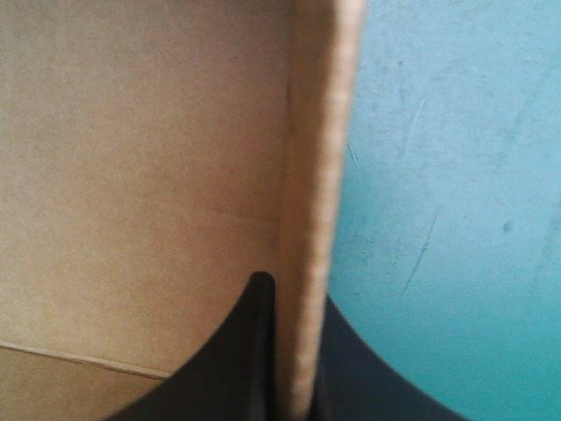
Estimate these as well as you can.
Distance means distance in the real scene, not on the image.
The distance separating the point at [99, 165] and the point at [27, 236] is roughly forty-seven millimetres.
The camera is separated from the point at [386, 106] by one hundred eighty-nine millimetres.
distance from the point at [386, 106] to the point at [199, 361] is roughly one hundred forty-four millimetres
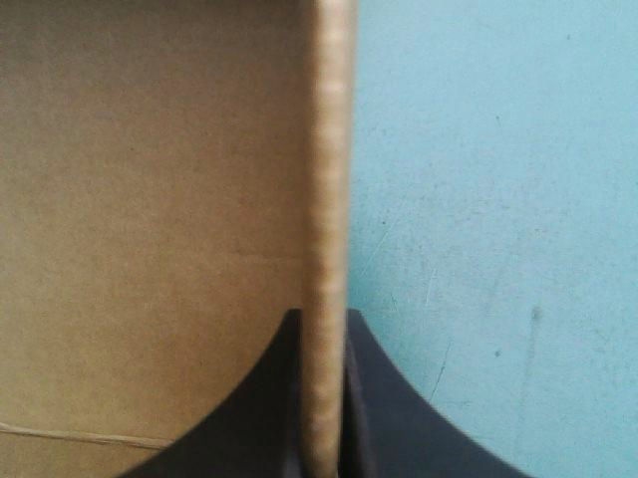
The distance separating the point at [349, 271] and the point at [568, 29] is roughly two hundred fifty-four millimetres.
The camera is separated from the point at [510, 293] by three hundred forty-two millimetres.
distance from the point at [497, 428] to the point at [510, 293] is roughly eighty-nine millimetres
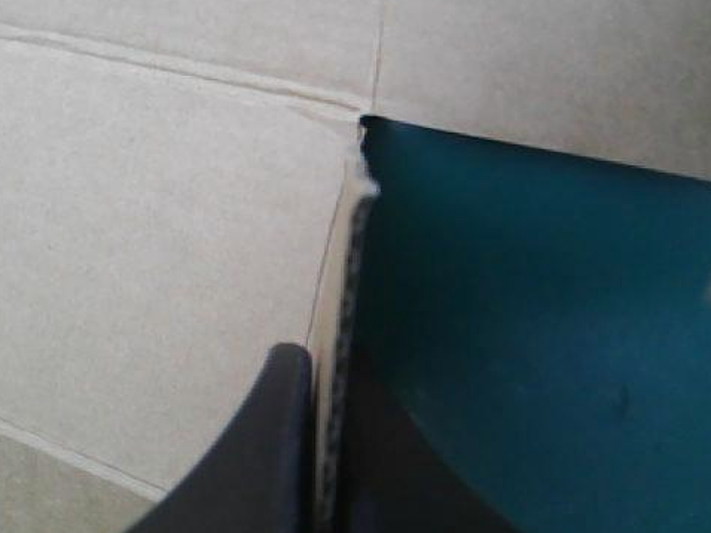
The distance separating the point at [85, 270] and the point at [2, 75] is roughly fifty-nine millimetres.
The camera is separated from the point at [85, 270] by two hundred five millimetres.
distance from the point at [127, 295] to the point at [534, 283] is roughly one hundred ten millimetres
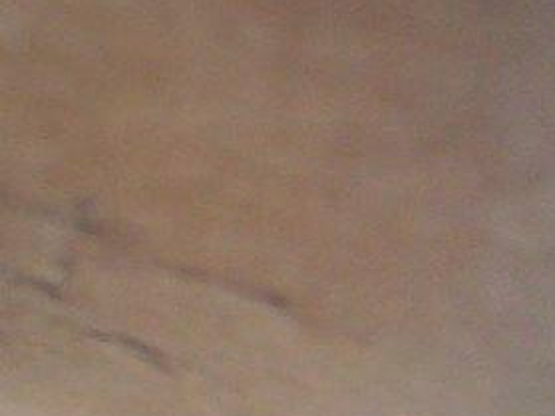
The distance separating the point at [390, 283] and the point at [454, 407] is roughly eighteen millimetres.
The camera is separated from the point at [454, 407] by eighty-three millimetres.
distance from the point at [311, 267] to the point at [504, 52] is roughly twenty-six millimetres
